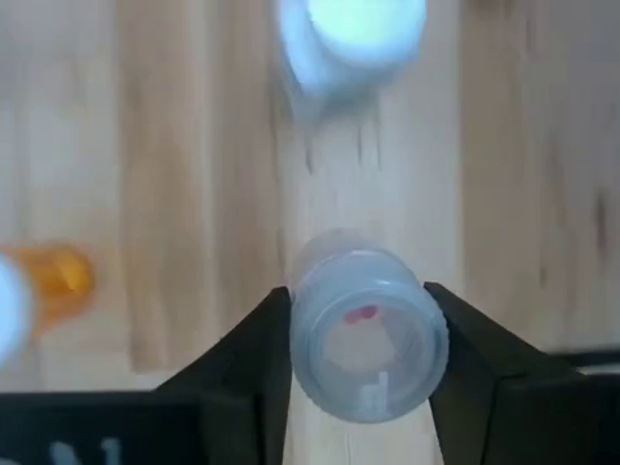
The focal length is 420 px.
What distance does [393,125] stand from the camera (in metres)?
0.22

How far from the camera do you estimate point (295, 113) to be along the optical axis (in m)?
0.21

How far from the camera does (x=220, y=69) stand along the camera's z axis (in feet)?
0.69

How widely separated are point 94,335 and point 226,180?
0.10 metres

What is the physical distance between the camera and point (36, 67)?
0.20m

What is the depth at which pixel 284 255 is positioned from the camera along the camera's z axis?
0.705 ft

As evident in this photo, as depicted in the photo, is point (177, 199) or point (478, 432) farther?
point (177, 199)

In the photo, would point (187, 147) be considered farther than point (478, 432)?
Yes

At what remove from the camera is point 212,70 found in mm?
208

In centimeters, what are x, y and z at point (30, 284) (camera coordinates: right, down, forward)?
(-10.0, 1.9, 14.7)

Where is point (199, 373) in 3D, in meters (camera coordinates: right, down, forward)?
(-0.017, 0.021, 0.063)

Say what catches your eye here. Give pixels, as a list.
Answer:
- clear bottle (368,335)

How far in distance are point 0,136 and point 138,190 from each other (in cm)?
6.9

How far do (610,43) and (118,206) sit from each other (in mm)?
277

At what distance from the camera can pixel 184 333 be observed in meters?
0.21

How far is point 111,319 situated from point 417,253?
16.0 centimetres

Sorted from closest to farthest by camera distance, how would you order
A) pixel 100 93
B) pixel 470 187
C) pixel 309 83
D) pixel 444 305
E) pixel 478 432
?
pixel 478 432 → pixel 444 305 → pixel 309 83 → pixel 100 93 → pixel 470 187

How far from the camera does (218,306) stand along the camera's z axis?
0.21 meters
